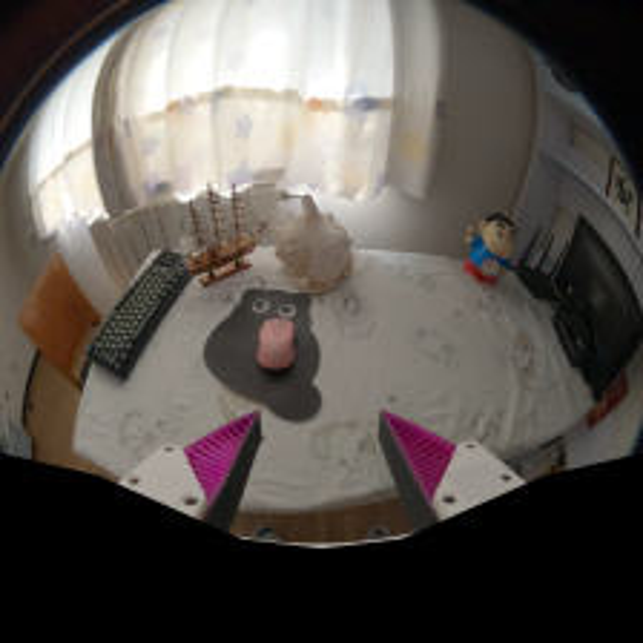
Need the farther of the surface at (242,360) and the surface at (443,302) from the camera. surface at (443,302)
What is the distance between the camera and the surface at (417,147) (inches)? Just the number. 23.2
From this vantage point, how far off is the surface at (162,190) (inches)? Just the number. 26.2
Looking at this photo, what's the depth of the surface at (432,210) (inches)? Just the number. 32.2
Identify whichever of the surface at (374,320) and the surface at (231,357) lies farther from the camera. surface at (374,320)
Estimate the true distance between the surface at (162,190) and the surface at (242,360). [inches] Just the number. 28.4
